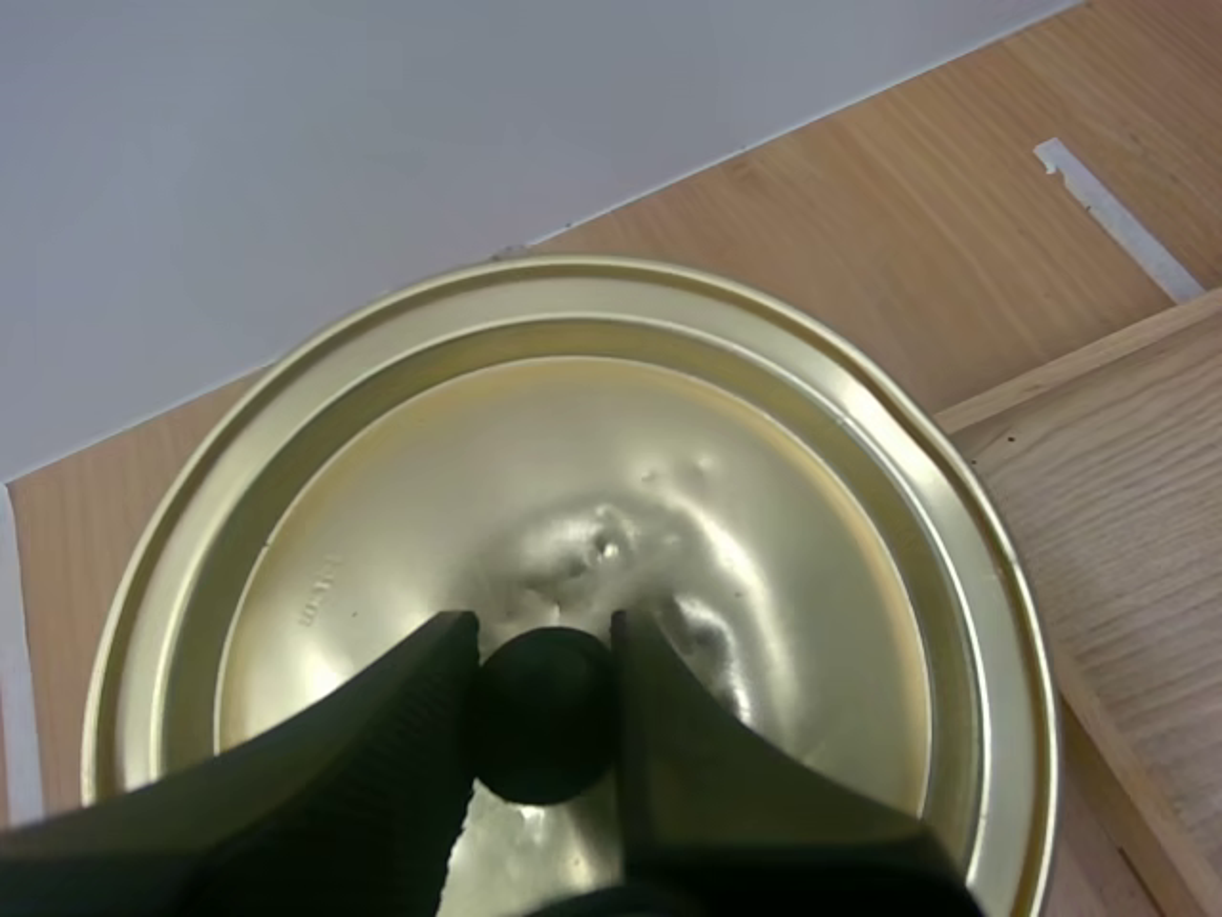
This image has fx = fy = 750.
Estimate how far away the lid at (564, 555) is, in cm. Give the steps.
Real span ≈ 16.0 cm
Opposite edges: (163, 505), (1033, 614)
Apparent span = √((1033 − 163)² + (614 − 505)²) = 877 px
Distance from the camera = focal length × real span / apparent span = 750 × 16.0 / 877 = 13.7 cm
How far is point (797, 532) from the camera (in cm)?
14.1
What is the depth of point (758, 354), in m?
0.142
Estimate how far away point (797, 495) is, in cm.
14.2
